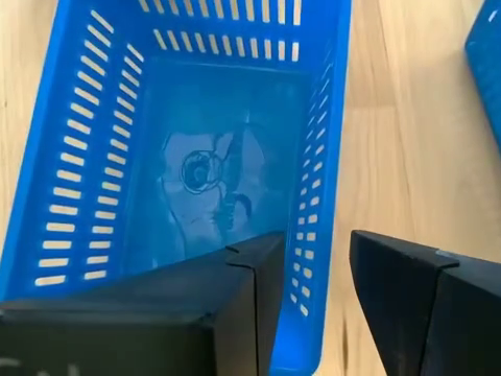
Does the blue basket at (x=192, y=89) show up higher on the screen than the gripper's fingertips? Yes.
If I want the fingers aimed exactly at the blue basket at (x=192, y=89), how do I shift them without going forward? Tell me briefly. 2.4in left and 1.7in up in the gripper frame.
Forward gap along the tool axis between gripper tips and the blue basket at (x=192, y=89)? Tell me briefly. Estimated 3.8in.
